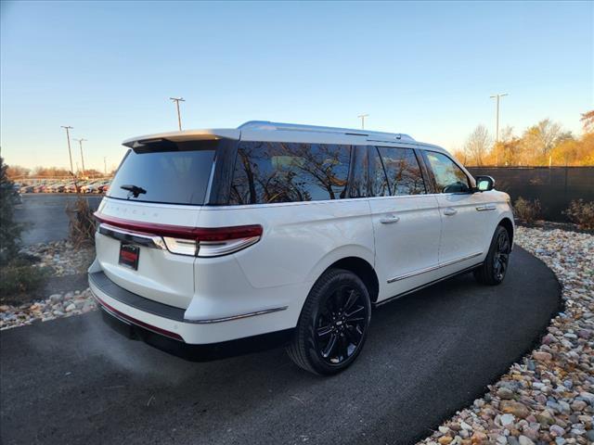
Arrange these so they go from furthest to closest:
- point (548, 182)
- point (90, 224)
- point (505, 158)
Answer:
point (505, 158) → point (548, 182) → point (90, 224)

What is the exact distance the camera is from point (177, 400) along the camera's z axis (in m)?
2.62

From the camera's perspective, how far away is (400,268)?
131 inches

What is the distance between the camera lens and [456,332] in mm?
3541

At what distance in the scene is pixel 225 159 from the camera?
2.23 meters

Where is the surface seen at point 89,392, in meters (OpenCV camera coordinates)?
(-1.54, 1.26, 2.73)

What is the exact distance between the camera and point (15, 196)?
5.85 metres

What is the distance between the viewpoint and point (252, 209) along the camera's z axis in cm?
223

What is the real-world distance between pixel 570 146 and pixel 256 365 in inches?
1579

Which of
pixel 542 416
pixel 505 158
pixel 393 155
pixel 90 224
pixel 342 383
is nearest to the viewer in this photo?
pixel 542 416

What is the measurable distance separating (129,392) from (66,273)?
4240 mm

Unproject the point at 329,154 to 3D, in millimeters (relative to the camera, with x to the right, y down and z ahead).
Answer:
(255, -528, 2855)

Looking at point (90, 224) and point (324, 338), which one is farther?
point (90, 224)

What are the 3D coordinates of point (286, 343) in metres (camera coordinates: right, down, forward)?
(-0.07, 0.80, 2.45)

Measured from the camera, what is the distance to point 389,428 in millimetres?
2234

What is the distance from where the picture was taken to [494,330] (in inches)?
139

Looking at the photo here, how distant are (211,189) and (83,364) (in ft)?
7.16

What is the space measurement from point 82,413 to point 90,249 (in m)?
5.65

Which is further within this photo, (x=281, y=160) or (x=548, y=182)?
(x=548, y=182)

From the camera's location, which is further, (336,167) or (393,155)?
(393,155)

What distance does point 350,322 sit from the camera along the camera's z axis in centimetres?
289

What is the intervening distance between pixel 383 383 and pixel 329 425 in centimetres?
63

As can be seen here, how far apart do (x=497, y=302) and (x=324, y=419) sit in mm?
2925
